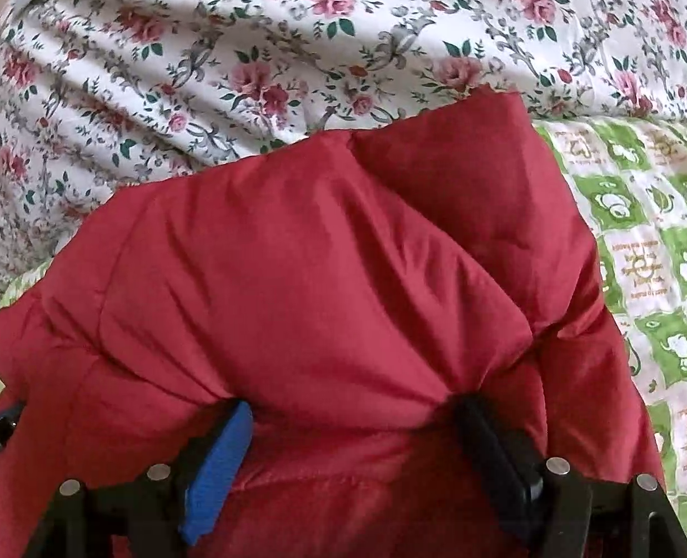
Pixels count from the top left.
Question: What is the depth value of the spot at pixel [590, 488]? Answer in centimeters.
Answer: The depth is 4.9 centimeters.

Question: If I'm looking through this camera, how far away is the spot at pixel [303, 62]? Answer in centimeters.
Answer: Maybe 20.3 centimeters.

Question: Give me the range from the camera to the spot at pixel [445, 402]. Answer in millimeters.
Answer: The camera is 94 millimeters from the spot at pixel [445, 402].

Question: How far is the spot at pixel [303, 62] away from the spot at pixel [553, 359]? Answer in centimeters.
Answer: 22.9 centimeters or so.

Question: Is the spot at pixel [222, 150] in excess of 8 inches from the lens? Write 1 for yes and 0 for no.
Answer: 1

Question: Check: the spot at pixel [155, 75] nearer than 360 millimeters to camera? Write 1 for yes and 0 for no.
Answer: 1

